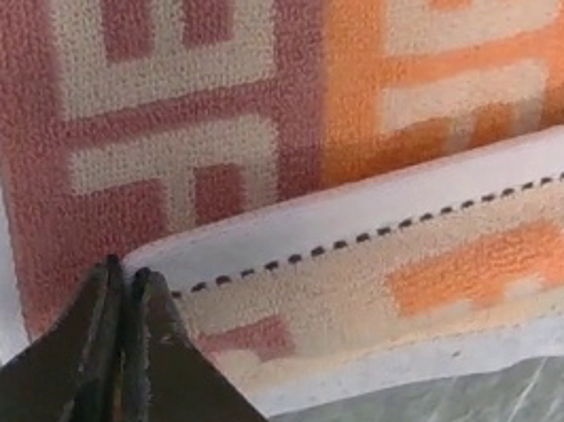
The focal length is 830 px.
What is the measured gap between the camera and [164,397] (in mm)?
87

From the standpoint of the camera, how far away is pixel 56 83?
0.458 ft

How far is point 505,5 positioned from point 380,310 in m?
0.067

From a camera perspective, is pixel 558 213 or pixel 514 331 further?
pixel 514 331

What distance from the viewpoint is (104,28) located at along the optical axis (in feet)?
0.453

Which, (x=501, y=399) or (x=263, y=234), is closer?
(x=263, y=234)

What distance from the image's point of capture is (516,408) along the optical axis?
25.5 centimetres

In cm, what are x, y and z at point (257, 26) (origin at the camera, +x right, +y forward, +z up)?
(-0.5, 14.9, 3.3)

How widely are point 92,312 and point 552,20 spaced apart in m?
0.114

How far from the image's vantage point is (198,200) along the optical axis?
16.2cm

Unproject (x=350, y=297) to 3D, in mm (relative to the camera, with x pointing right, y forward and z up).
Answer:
(14, 176, -18)

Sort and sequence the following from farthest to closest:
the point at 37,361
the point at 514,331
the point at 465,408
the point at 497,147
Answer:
1. the point at 465,408
2. the point at 514,331
3. the point at 497,147
4. the point at 37,361

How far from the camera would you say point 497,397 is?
0.249 metres

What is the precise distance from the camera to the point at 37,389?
0.288 ft

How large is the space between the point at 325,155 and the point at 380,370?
0.215 feet

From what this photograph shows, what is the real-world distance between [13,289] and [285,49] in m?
0.070

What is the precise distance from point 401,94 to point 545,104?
0.037 m

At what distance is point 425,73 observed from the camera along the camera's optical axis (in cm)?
16.9

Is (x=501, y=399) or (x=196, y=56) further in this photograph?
(x=501, y=399)

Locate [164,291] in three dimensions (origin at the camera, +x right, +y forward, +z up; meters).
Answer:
(-0.018, 0.128, -0.013)

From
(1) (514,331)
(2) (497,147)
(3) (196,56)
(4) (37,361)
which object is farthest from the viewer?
(1) (514,331)

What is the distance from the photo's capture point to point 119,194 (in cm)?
15.4

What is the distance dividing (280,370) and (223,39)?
0.075 meters
